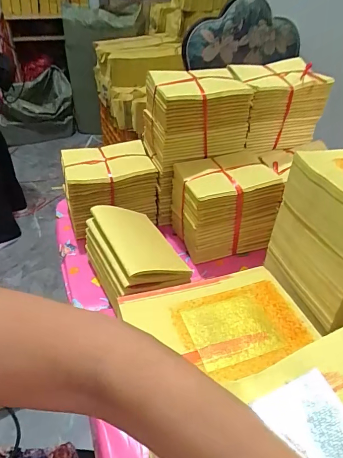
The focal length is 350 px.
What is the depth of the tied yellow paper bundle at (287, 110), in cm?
67.8
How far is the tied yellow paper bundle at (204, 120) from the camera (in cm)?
64.1
